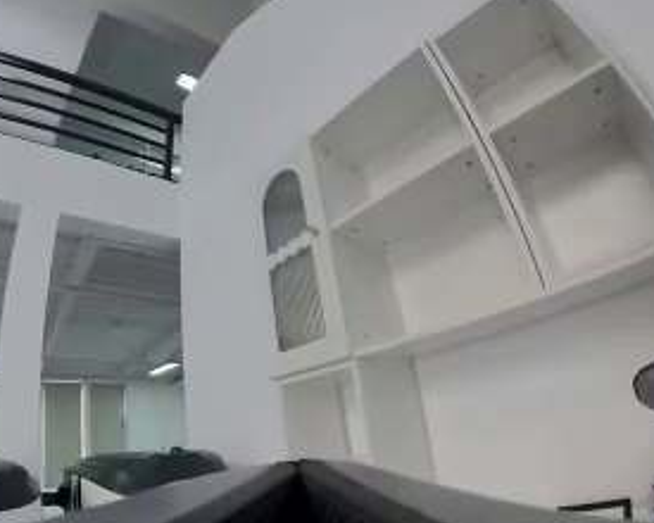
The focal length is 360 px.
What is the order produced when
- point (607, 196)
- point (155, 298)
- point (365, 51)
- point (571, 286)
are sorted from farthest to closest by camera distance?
point (155, 298) → point (365, 51) → point (607, 196) → point (571, 286)

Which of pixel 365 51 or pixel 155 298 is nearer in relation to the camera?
pixel 365 51

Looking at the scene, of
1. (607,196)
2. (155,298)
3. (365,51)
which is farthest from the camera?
(155,298)

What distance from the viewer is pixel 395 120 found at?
100.2 cm

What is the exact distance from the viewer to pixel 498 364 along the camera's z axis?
776mm

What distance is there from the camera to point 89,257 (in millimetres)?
2398

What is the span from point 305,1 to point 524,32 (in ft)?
4.961

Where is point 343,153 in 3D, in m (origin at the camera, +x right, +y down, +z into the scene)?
(0.054, -0.338, 1.101)

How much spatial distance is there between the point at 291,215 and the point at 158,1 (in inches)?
149.52

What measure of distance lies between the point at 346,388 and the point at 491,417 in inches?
17.03

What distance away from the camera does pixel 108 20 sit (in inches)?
114.92

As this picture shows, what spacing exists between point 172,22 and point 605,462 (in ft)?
14.710

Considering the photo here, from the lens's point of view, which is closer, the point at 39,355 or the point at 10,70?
the point at 39,355

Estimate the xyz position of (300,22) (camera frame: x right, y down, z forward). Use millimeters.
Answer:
(-124, -1315, 1782)

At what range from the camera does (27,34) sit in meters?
2.259

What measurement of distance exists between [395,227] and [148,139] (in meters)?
2.575

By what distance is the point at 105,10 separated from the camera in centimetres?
283.4

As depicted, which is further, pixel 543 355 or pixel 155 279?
pixel 155 279

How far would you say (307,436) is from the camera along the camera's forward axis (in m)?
0.893

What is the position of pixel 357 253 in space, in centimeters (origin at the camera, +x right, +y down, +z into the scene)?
(8.1, -2.2, 93.7)

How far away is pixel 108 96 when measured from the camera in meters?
2.518

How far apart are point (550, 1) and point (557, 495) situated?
1.020 m

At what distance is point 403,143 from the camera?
107.9 cm
